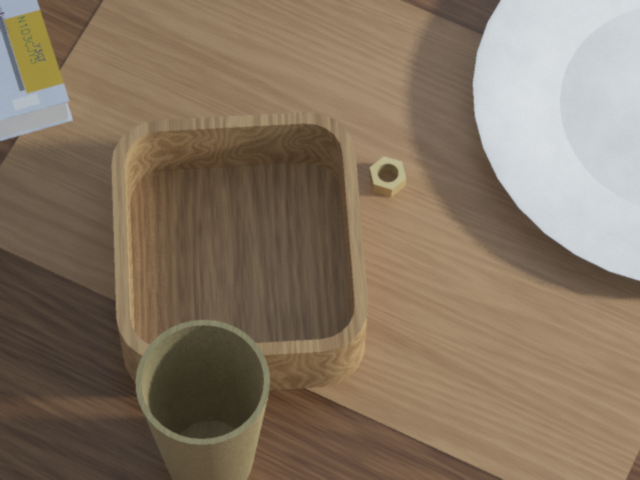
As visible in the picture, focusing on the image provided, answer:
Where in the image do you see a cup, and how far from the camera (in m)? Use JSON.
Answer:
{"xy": [204, 399], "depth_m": 1.230}

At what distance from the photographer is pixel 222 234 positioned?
4.271 feet

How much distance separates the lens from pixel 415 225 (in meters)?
1.309

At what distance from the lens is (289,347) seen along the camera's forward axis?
3.999 ft

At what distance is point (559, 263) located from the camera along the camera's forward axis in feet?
4.265

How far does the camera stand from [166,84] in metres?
1.347

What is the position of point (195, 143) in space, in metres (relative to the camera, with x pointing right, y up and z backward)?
(-0.071, 0.055, -1.291)

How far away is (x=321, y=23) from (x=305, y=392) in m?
0.240

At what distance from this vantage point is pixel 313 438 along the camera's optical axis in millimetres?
1253

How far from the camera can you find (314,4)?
1.373 meters

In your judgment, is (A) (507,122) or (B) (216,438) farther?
(A) (507,122)

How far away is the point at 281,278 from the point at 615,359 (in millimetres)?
195

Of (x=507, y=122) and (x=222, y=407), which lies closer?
(x=222, y=407)

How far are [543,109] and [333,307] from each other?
0.178 m

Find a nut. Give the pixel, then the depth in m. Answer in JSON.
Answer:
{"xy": [390, 167], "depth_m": 1.319}

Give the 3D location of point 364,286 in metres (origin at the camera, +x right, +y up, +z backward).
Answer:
(0.024, -0.025, -1.235)

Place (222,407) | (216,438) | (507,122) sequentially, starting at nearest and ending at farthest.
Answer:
(216,438)
(222,407)
(507,122)

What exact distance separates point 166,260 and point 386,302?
129mm

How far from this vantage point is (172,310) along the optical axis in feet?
4.202
